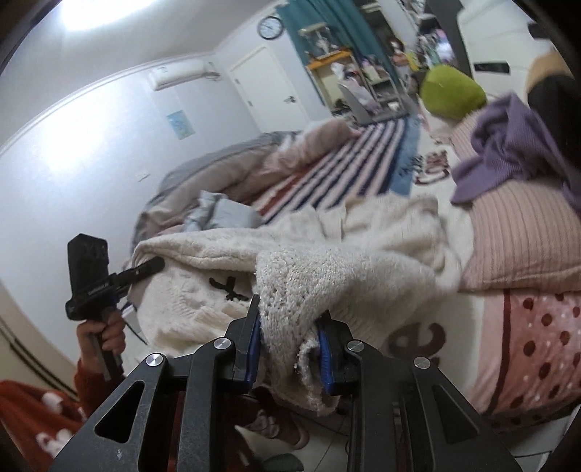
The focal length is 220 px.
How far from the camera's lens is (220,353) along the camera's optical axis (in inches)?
2.93

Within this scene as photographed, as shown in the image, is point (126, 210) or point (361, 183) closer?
point (361, 183)

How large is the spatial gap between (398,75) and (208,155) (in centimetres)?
270.9

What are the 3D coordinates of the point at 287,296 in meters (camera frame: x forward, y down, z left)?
(0.105, 0.024, 0.000)

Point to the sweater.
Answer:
[363, 247]

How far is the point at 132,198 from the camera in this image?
1978 mm

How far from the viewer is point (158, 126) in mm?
2178

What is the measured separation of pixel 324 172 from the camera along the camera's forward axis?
886mm

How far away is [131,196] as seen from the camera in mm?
1974

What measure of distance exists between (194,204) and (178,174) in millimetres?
163

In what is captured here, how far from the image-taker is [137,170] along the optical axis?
6.609ft

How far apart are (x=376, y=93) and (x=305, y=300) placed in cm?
310.7

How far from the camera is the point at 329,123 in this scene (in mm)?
1031

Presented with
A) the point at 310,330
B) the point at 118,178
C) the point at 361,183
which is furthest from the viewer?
the point at 118,178

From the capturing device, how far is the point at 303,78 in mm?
2616

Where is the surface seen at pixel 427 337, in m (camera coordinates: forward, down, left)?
(0.224, 0.116, -0.179)

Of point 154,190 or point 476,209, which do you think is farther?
point 154,190

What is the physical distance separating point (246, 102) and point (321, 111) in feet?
4.591
